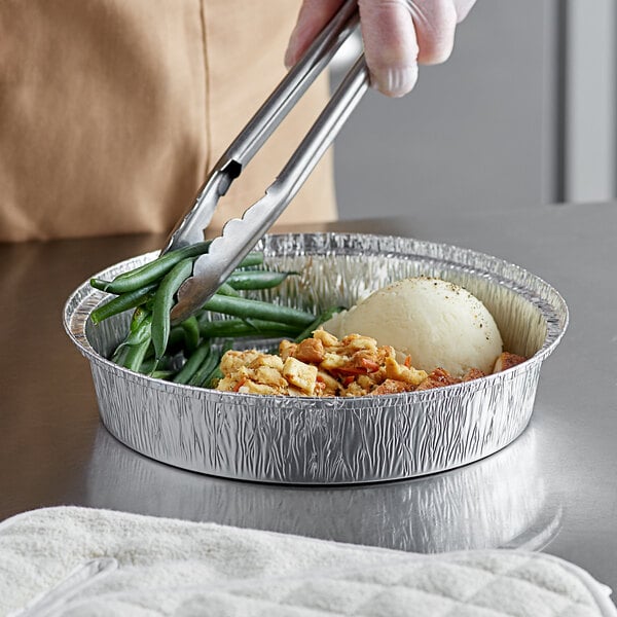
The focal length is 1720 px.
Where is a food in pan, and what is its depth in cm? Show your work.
Position in the image: (307, 351)
Endpoints: (92, 317), (520, 360)
Size in pixels = √((520 − 92)² + (360 − 317)²) = 430 px
True size ≈ 20.3 cm
Distance from the camera = focal length × true size / size in pixels = 1720 × 20.3 / 430 = 81.2 cm
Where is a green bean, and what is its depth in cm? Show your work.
Position in the image: (150, 269)
Endpoints: (97, 288), (209, 245)
Size in pixels = √((209 − 97)² + (288 − 245)²) = 120 px
True size ≈ 5.4 cm
Distance from the camera = focal length × true size / size in pixels = 1720 × 5.4 / 120 = 77.4 cm
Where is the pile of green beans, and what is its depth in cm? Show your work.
Position in the image: (197, 330)
Endpoints: (93, 322), (337, 310)
Size in pixels = √((337 − 93)² + (322 − 310)²) = 244 px
True size ≈ 11.8 cm
Distance from the camera = focal length × true size / size in pixels = 1720 × 11.8 / 244 = 83.2 cm
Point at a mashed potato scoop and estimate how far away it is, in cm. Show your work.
Position in the image: (426, 324)
Endpoints: (335, 316), (502, 342)
Size in pixels = √((502 − 335)² + (342 − 316)²) = 169 px
True size ≈ 8.0 cm
Distance from the camera = focal length × true size / size in pixels = 1720 × 8.0 / 169 = 81.4 cm
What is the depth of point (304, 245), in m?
0.917
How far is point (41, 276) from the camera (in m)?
0.973
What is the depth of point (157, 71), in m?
1.010
